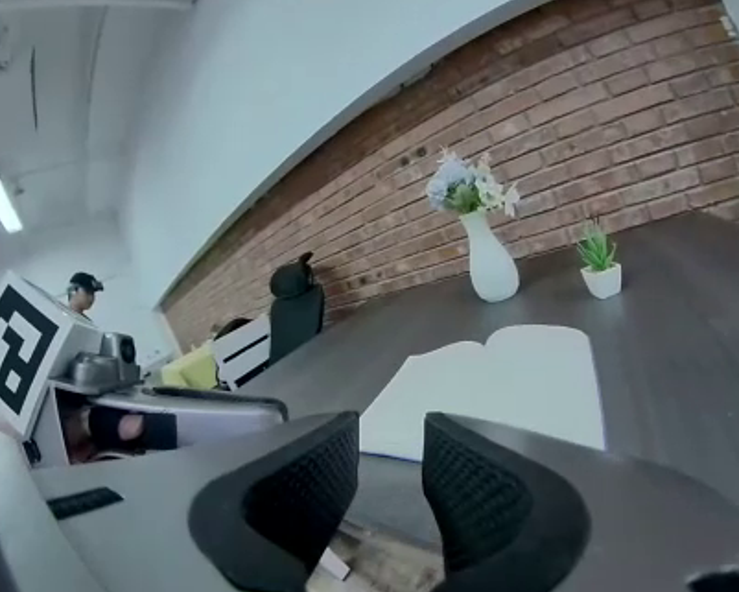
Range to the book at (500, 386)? About 0.30 m
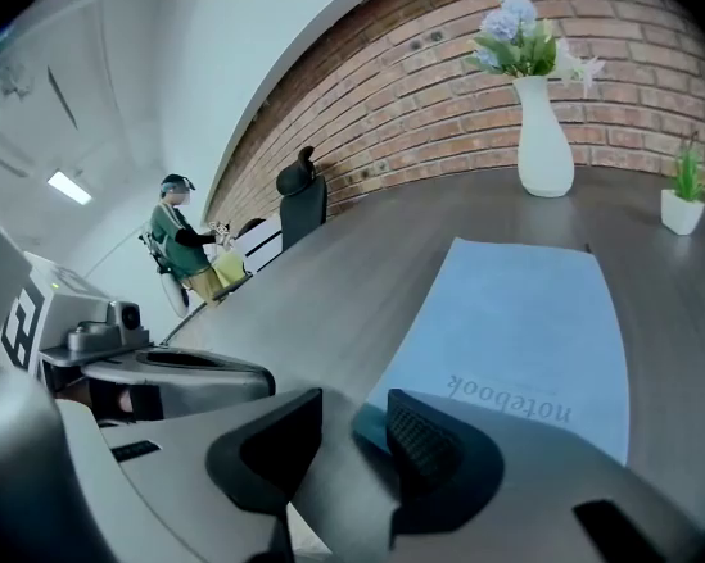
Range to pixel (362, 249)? About 0.35 m
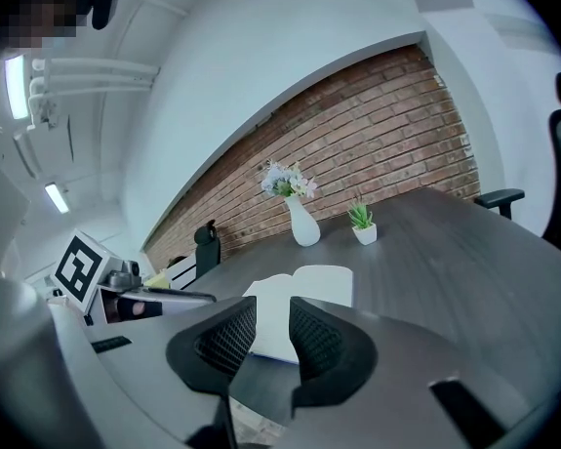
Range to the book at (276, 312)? About 0.27 m
